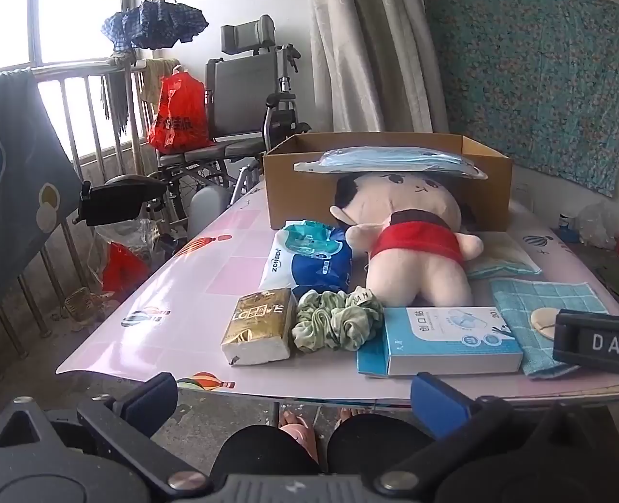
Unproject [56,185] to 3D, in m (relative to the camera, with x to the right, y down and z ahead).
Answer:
(-1.016, -0.303, 1.187)

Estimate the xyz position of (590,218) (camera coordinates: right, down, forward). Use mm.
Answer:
(1570, -239, 1559)

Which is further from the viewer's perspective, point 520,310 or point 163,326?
point 163,326

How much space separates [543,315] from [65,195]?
1578 mm

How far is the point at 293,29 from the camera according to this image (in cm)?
169.6

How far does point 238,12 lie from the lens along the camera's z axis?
67.94 inches

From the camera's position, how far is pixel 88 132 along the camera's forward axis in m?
1.443

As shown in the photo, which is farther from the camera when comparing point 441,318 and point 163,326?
point 163,326

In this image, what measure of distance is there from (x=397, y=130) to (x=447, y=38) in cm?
80.9

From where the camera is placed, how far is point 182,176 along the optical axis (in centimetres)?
149.0

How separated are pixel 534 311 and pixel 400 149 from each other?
0.828 feet

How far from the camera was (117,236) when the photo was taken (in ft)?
4.683

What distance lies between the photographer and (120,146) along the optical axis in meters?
1.646

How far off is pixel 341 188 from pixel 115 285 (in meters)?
1.128

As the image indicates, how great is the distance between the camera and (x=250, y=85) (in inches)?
64.76

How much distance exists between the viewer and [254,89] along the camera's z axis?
163.8 centimetres

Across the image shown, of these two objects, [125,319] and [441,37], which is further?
[441,37]
